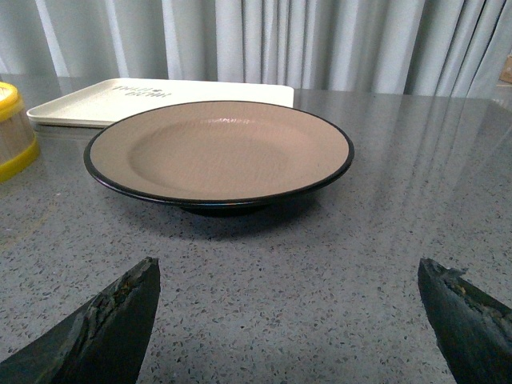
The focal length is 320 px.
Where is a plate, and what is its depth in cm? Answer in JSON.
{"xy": [205, 156], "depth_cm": 31.3}
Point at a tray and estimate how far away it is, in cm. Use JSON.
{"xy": [110, 100], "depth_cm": 56.9}
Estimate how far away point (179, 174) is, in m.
0.283
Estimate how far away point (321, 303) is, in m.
0.183
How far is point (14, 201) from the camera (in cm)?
27.7
